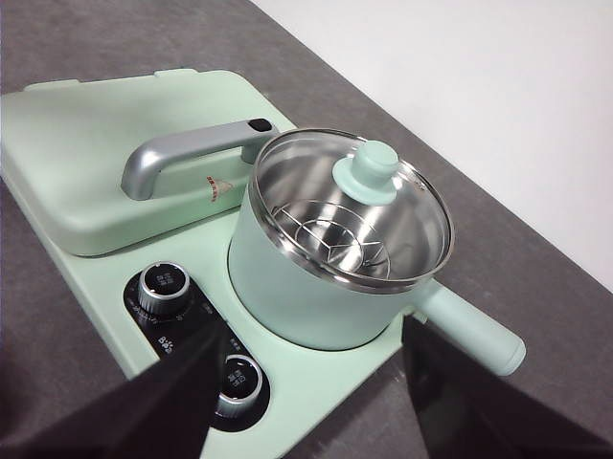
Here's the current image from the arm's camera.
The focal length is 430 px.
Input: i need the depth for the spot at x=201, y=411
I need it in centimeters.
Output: 10.0 centimeters.
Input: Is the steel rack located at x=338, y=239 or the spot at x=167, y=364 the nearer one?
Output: The spot at x=167, y=364.
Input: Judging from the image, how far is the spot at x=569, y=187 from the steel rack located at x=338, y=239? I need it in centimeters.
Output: 40.1 centimeters.
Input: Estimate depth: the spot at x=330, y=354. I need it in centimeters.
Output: 32.4 centimeters.
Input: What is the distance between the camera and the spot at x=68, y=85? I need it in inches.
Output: 15.0 inches.
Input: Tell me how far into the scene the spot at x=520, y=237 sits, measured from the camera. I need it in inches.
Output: 24.1 inches.
